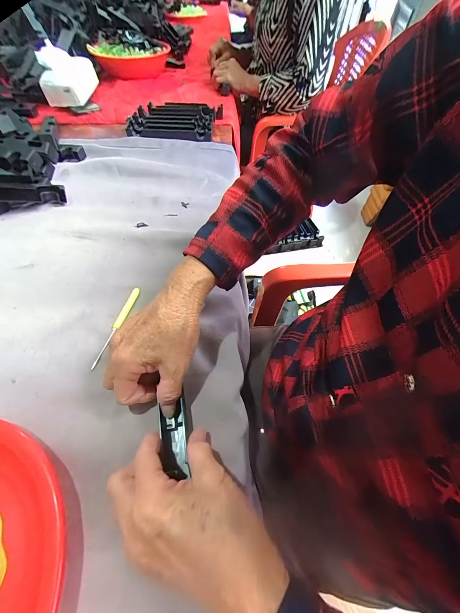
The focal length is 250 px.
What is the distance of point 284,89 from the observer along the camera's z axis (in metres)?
0.722

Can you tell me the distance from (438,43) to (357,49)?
914 millimetres

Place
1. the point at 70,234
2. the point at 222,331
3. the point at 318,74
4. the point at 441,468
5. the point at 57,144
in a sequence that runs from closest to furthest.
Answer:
1. the point at 441,468
2. the point at 222,331
3. the point at 70,234
4. the point at 57,144
5. the point at 318,74

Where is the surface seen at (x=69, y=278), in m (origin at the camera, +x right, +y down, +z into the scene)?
(-0.232, -0.040, 0.365)

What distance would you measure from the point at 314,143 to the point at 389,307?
0.166m

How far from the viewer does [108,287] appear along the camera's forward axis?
0.357m

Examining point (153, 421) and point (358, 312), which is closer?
point (358, 312)

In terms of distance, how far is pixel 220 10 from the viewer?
5.331 ft

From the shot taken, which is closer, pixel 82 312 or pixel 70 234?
pixel 82 312

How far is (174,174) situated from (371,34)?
823mm

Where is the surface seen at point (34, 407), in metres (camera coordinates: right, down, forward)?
(-0.205, 0.106, 0.265)

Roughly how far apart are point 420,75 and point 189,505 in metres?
0.327

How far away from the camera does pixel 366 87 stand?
0.676ft

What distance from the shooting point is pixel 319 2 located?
24.75 inches

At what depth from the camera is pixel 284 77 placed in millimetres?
720

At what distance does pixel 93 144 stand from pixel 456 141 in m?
0.656

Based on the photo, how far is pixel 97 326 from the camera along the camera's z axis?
31.7 cm

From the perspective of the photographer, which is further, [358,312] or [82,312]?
[82,312]

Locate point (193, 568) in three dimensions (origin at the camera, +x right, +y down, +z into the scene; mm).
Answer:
(-20, 148, 143)

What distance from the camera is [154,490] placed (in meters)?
0.163

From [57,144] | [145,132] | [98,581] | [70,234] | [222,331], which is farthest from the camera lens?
[145,132]

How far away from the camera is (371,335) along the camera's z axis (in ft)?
0.721

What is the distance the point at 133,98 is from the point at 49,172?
44.1 cm
